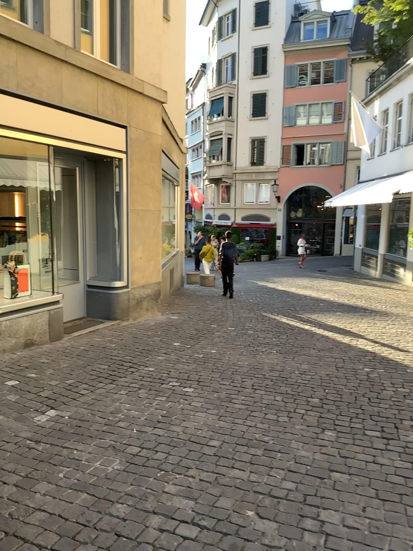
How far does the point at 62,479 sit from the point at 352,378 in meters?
2.92

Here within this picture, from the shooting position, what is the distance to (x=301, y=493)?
243cm

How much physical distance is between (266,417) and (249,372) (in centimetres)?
114

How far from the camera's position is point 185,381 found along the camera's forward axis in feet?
14.0

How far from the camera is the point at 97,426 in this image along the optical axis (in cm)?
322

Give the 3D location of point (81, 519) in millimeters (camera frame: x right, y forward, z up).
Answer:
(-593, 2186, -1193)

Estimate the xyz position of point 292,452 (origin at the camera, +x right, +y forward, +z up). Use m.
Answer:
(0.55, 2.90, -1.16)

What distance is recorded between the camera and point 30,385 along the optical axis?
4.00m

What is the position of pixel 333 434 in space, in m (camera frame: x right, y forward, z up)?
(0.89, 3.17, -1.15)

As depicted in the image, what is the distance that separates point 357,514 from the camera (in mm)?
2248

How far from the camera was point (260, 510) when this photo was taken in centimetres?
228

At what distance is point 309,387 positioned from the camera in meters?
4.16

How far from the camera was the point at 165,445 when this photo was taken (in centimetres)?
295

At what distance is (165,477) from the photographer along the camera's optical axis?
256cm
